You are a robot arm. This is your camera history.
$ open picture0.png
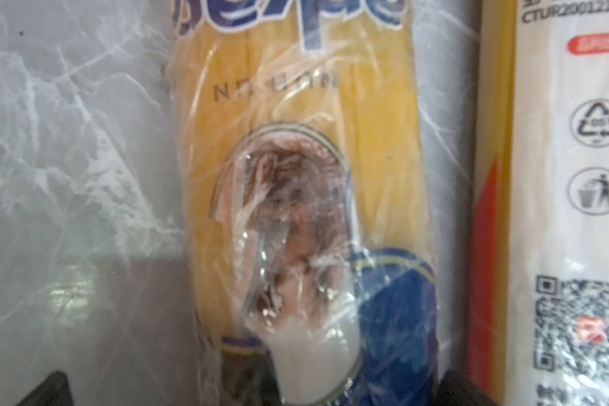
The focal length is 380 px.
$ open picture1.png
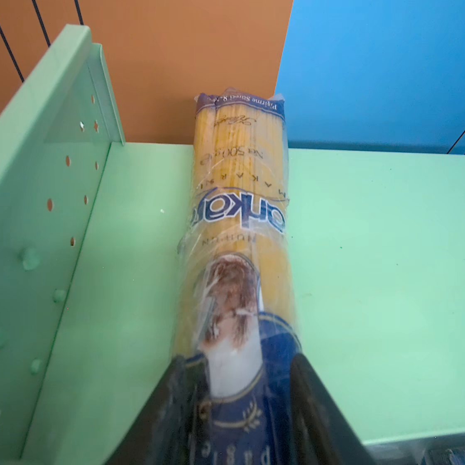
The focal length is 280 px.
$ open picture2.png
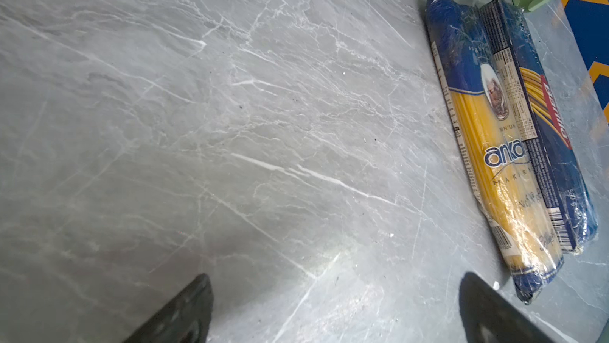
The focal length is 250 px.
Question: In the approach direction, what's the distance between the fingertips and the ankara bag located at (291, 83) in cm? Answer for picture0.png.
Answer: 1.9 centimetres.

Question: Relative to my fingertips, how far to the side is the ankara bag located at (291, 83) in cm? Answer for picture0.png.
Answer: 0.8 centimetres right.

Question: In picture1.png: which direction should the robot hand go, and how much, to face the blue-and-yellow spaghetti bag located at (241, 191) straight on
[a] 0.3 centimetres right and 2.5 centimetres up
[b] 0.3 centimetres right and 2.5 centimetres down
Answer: a

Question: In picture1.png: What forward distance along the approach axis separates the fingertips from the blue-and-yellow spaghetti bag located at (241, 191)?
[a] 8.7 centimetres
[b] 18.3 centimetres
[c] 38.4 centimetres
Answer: a

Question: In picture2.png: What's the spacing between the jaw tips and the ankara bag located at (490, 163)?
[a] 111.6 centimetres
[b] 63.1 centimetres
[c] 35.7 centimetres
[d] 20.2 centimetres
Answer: d

